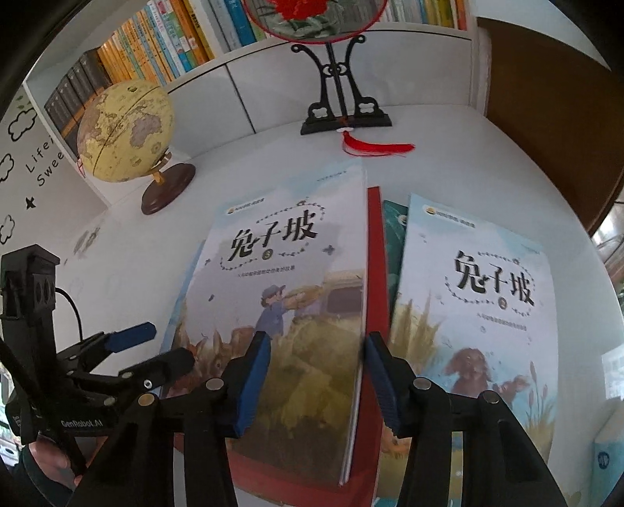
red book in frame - yes
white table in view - yes
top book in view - yes
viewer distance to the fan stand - 331 mm
